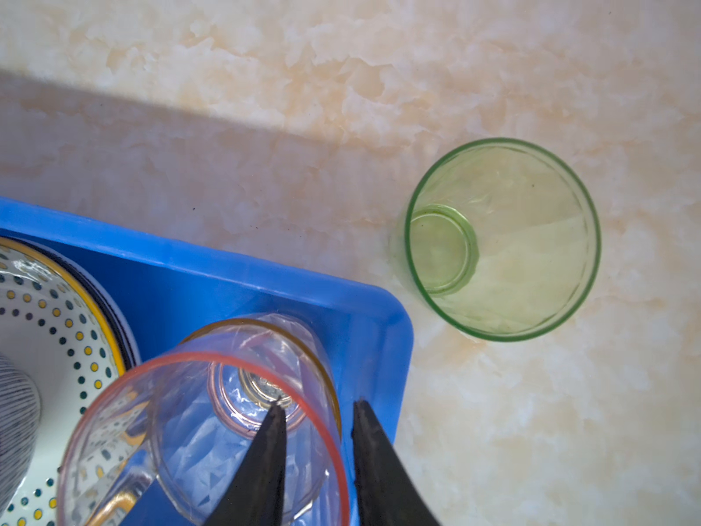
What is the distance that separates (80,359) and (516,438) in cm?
29.9

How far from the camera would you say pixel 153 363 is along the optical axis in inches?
3.06

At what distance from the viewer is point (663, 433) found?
23.6 cm

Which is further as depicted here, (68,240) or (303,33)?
(303,33)

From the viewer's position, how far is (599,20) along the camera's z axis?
0.792 feet

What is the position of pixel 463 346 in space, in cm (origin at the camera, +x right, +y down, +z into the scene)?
(8.0, 5.6, 22.7)

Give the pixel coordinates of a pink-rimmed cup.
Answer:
[201, 446]

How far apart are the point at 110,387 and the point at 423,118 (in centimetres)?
23.8

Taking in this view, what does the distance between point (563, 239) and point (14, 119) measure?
38.5cm

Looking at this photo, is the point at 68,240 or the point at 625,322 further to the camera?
the point at 625,322

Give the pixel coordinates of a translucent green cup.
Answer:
(501, 241)

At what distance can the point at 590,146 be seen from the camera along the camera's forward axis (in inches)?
9.37

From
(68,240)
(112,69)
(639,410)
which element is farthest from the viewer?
(639,410)

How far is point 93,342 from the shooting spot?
0.172 m

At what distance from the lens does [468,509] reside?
22.4cm

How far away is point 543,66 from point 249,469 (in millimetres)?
302

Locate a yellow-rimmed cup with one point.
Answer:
(309, 346)

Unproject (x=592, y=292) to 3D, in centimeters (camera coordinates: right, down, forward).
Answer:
(17.2, 1.9, 23.5)

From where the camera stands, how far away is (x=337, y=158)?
222 millimetres

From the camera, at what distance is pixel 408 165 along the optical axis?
0.227 metres
